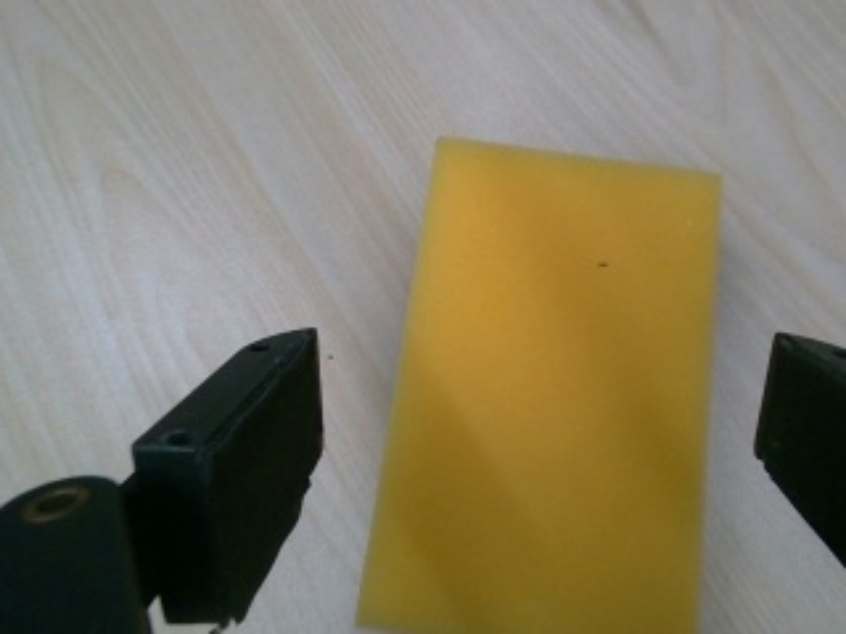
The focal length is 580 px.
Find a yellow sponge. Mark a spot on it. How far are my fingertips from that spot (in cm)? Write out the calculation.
Where the fingertips would meet: at (528, 350), depth ≈ 11.2 cm
Yellow sponge: at (535, 532), depth ≈ 12.0 cm
Forward = object depth - fingertip depth = 12.0 - 11.2 = 0.8 cm
Right of the fingertips ≈ 0.2 cm
Down from the fingertips ≈ 3.9 cm
Total distance = sqrt(forward^2 + right^2 + down^2) = sqrt(0.8^2 + 0.2^2 + 3.9^2) = 4.0 cm
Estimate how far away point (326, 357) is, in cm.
16.1
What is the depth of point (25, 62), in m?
0.18
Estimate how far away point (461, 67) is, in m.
0.18
